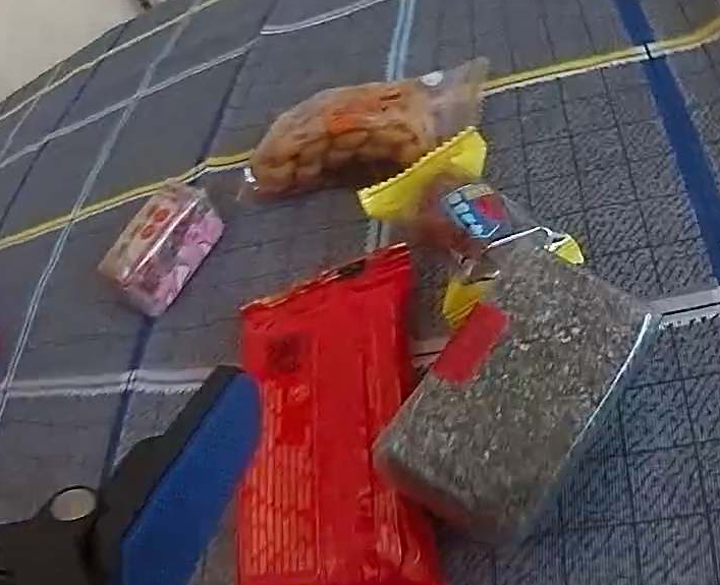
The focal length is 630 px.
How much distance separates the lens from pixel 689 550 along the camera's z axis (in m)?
0.11

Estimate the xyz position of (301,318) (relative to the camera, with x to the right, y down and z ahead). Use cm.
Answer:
(-1.8, 0.8, 18.9)

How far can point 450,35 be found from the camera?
0.868 ft

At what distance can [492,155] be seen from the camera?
0.682ft

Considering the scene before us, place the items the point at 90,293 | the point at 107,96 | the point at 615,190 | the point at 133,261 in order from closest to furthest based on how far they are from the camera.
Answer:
the point at 615,190 < the point at 133,261 < the point at 90,293 < the point at 107,96

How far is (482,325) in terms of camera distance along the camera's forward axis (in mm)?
131

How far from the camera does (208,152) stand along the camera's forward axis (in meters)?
0.30

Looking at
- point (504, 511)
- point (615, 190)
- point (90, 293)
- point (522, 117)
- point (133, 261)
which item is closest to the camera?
point (504, 511)

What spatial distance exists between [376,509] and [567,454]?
0.162 ft

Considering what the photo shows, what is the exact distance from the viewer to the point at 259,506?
0.16 meters

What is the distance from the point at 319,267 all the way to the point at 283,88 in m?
0.13

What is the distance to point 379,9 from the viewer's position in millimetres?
310

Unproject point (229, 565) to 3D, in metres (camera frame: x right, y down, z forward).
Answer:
(-0.041, 0.080, 0.169)

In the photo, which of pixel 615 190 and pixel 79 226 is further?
pixel 79 226

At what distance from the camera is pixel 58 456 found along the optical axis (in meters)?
0.23

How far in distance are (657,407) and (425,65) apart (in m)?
0.18

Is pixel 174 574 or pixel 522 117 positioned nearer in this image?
pixel 174 574

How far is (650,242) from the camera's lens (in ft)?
0.52

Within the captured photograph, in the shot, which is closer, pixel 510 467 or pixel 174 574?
pixel 174 574

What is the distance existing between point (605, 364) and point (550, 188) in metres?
0.08

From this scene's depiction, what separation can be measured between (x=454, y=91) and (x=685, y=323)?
120mm

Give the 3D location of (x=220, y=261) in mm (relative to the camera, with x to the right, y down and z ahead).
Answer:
(-56, -11, 246)

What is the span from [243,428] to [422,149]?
0.13 meters
